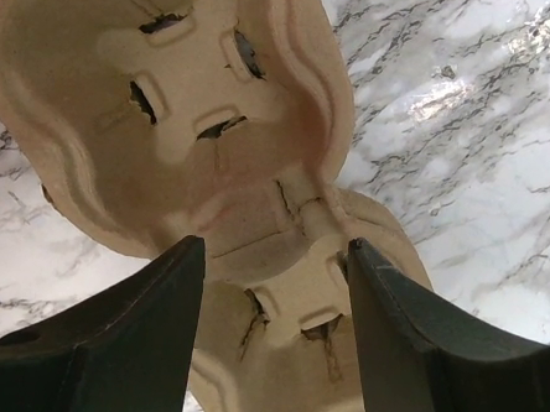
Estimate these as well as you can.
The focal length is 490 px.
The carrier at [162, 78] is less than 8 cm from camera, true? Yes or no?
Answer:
No
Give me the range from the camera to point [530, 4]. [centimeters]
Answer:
20.5 cm
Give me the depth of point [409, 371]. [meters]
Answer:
0.066 m
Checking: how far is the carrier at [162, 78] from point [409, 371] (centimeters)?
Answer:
15.6 cm
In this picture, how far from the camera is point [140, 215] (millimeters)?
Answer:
175 mm
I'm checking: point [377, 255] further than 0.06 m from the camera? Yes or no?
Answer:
Yes
